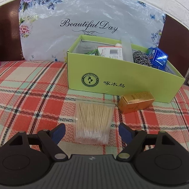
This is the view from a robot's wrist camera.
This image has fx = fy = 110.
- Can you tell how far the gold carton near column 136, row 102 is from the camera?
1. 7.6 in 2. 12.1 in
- 1.
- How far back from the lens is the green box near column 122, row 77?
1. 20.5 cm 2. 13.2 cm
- 1.
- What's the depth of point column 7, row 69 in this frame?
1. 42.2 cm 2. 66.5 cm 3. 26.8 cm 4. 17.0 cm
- 3.
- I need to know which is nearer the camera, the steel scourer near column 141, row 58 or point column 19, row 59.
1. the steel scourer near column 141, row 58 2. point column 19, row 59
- 1.
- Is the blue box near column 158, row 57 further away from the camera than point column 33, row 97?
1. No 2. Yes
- 2.
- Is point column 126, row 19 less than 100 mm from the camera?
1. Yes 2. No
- 2.
